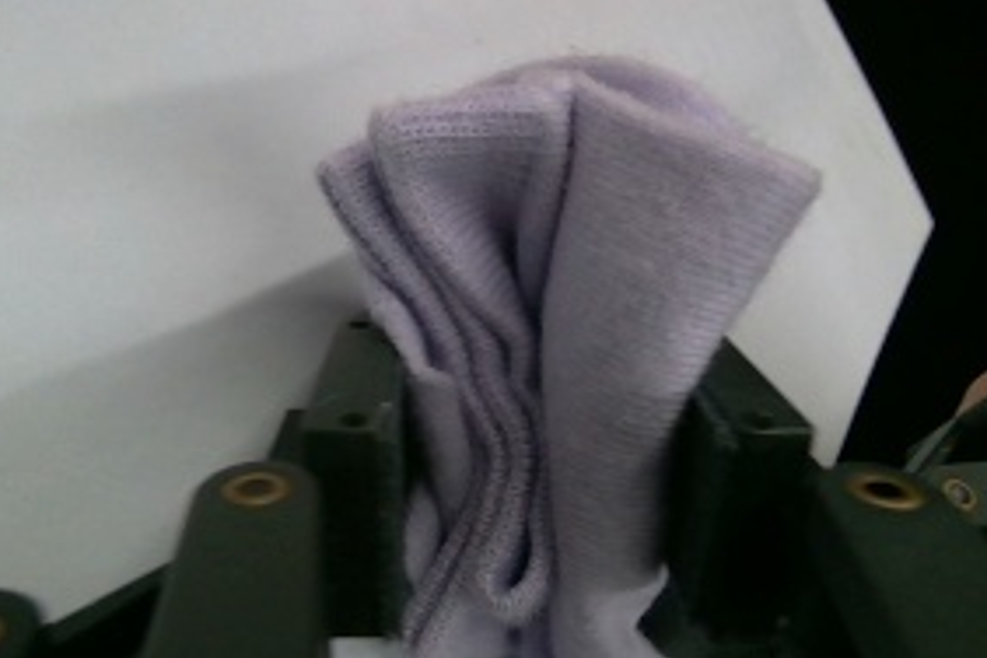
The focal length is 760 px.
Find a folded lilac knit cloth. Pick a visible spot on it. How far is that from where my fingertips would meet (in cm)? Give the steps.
Where the fingertips would meet: at (512, 373), depth ≈ 11.2 cm
Folded lilac knit cloth: at (575, 376), depth ≈ 8.3 cm
Forward = object depth − fingertip depth = 8.3 − 11.2 = -2.9 cm
Right of the fingertips ≈ 0.4 cm
Down from the fingertips ≈ 0.0 cm
Straight-line distance = √(forward² + right² + down²) = √((-2.9)² + 0.4² + 0.0²) = 2.9 cm
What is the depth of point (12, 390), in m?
0.083
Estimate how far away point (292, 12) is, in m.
0.126
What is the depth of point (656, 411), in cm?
8.1
